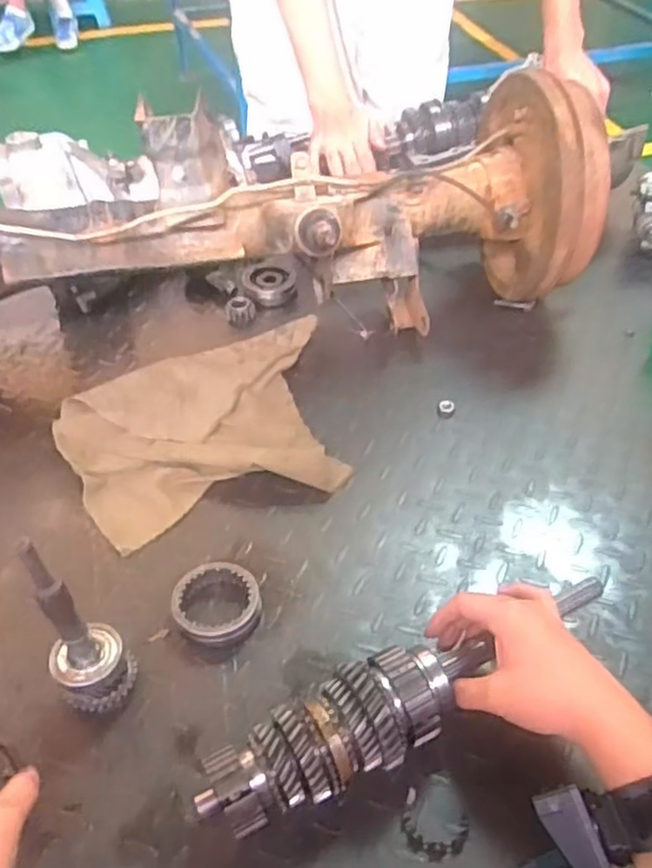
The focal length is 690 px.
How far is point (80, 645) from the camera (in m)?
0.447
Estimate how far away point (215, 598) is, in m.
0.550
